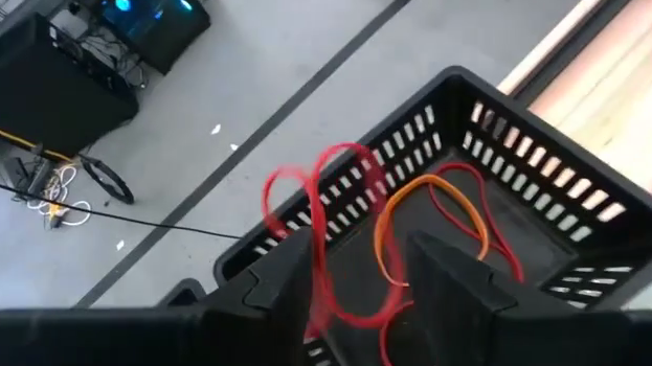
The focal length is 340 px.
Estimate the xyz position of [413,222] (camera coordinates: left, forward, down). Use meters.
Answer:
(-0.050, 0.193, 0.022)

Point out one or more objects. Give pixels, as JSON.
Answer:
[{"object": "red band", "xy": [318, 223]}, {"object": "orange band", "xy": [396, 219]}]

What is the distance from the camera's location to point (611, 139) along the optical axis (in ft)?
1.033

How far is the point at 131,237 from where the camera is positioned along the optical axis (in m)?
1.624

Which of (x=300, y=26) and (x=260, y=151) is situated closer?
(x=260, y=151)

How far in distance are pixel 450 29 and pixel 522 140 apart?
156.2cm

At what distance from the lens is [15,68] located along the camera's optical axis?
151.9 cm

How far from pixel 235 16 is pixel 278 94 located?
0.763m

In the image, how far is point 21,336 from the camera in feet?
0.114

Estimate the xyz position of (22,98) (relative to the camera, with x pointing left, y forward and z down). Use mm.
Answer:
(1440, 1614, -400)

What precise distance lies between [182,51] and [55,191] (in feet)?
3.600

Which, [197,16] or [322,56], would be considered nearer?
[322,56]

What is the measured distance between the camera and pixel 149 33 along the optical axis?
1.905m

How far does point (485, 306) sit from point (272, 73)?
1.817 meters

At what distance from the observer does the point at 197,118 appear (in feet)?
5.909

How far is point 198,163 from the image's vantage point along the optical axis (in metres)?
1.667

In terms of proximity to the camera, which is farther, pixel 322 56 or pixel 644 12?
pixel 322 56

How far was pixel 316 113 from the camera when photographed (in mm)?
1550
